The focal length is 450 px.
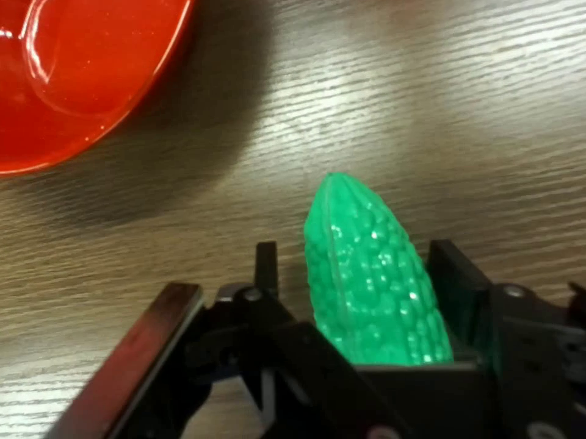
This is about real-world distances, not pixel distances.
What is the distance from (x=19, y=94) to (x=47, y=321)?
116 millimetres

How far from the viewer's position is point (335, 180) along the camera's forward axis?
17.2 centimetres

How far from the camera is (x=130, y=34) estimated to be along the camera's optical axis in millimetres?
219

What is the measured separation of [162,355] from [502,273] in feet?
0.449

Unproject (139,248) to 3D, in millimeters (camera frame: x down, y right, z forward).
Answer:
(14, -74, 214)

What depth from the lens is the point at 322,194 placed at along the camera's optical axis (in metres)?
0.172

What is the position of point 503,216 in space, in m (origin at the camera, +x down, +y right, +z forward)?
(-0.001, 0.082, 0.178)

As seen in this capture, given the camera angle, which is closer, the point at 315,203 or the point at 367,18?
the point at 315,203

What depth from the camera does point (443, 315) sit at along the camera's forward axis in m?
0.160

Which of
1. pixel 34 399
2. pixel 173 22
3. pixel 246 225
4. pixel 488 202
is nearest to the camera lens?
pixel 173 22

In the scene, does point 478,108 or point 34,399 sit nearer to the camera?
point 478,108

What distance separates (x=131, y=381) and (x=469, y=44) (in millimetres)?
174

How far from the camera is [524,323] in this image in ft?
0.345

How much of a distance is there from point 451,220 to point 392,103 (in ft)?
0.179

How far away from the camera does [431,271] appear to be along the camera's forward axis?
172mm

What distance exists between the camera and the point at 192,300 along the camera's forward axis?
118 millimetres

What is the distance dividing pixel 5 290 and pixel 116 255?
0.223 feet

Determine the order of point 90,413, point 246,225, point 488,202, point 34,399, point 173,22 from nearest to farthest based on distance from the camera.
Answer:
point 90,413 < point 173,22 < point 488,202 < point 246,225 < point 34,399

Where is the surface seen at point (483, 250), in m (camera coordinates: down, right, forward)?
(0.012, 0.075, 0.179)

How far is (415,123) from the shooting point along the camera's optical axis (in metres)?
0.187

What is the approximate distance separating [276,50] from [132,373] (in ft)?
0.516

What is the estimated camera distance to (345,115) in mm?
194
